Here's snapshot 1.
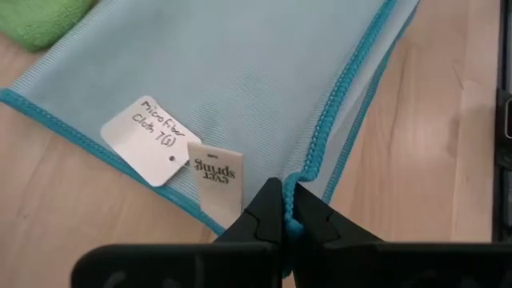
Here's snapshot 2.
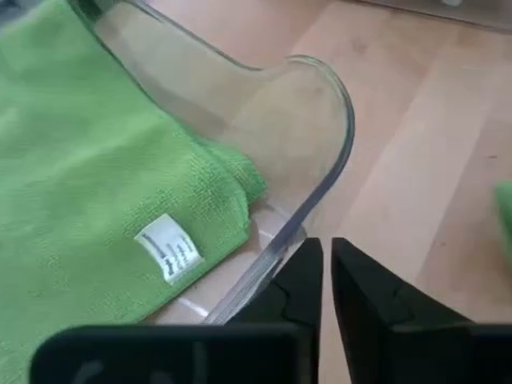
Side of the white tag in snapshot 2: left.
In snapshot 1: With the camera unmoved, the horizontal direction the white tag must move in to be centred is right.
